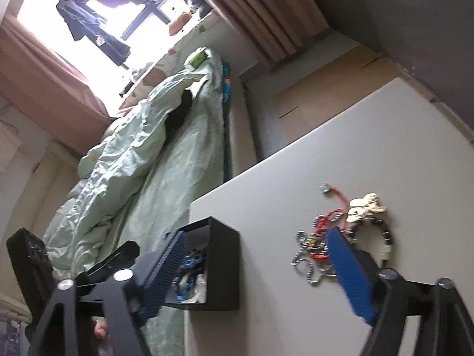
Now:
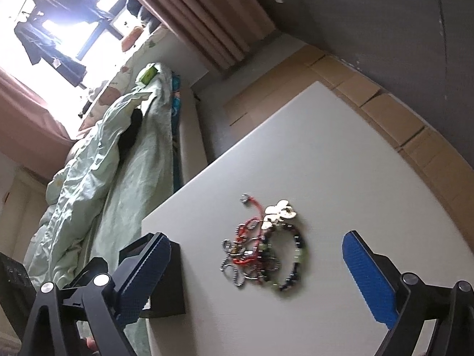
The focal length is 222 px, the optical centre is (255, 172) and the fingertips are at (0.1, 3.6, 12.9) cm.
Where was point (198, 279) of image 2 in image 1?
[260, 272]
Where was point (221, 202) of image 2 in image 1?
[295, 190]
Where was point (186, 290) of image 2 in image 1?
[243, 284]
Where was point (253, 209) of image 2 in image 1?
[335, 200]
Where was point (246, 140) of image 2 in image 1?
[323, 128]
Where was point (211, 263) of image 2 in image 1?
[279, 255]
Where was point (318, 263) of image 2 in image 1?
[408, 261]
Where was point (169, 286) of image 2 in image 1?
[223, 277]
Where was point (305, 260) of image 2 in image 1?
[393, 257]
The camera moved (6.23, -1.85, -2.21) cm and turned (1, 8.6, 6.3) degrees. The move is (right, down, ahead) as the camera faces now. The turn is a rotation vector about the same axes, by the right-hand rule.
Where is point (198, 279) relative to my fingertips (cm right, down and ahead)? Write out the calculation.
Match in image 1: (260, 272)
Lens distortion: too large to triangulate
Depth by eye ~ 27.7 cm
Right of the camera ~ -8.0 cm
Down from the camera ~ 15.0 cm
Offset = (right, down, depth) - fingertips = (-8.0, 15.0, 27.7) - (0.1, 3.6, 12.9) = (-8.1, 11.4, 14.8) cm
Between the fingers? no
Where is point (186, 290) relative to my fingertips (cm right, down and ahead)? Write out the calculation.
Match in image 1: (243, 284)
Lens distortion: too large to triangulate
Depth by eye ~ 27.7 cm
Right of the camera ~ -10.0 cm
Down from the camera ~ 17.2 cm
Offset = (right, down, depth) - fingertips = (-10.0, 17.2, 27.7) - (0.1, 3.6, 12.9) = (-10.1, 13.6, 14.8) cm
Between the fingers? no
